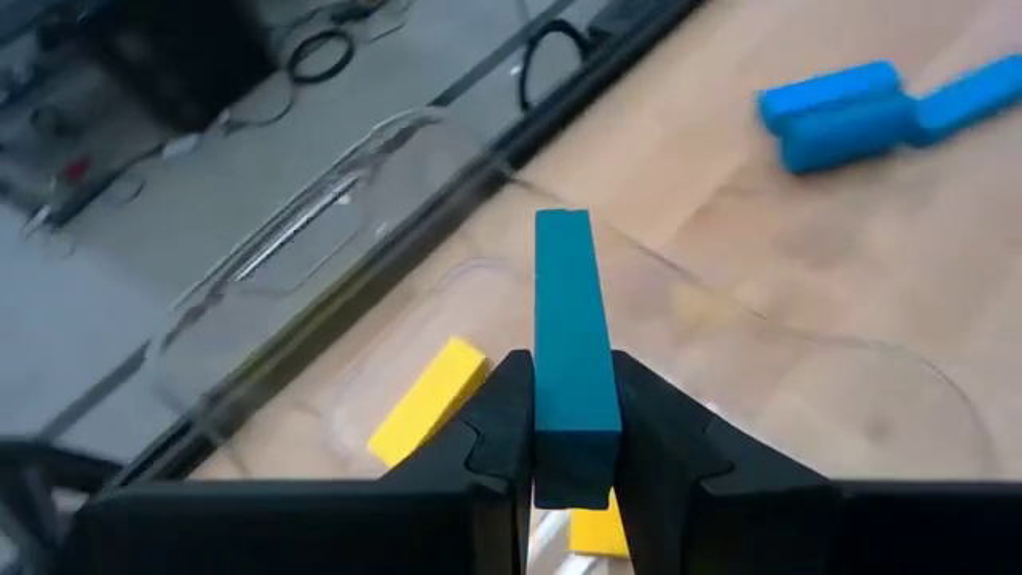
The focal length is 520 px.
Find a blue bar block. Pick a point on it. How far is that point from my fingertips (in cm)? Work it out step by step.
Where the fingertips would meet: at (563, 382), depth ≈ 11.0 cm
Blue bar block: at (567, 312), depth ≈ 10.4 cm
Ahead = object depth - fingertip depth = 10.4 - 11.0 = -0.6 cm
Right of the fingertips ≈ 0.0 cm
Down from the fingertips ≈ -1.5 cm
Total distance = √(ahead² + right² + down²) = √((-0.6)² + 0.0² + (-1.5)²) = 1.6 cm
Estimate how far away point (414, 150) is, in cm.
36.9
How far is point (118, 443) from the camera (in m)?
1.363
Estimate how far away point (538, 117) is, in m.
0.350
